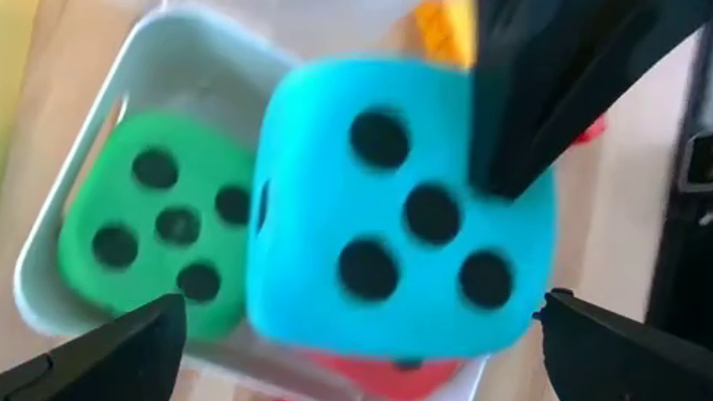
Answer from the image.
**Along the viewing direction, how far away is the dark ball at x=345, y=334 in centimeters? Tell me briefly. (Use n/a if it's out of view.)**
n/a

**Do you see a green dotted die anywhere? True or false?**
true

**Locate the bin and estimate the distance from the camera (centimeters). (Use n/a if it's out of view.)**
x=41, y=277, 16.8 centimetres

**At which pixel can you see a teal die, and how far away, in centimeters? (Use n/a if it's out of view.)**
x=394, y=210, 12.8 centimetres

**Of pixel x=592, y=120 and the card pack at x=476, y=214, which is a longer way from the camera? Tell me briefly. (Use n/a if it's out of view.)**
n/a

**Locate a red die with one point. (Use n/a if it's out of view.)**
x=379, y=375

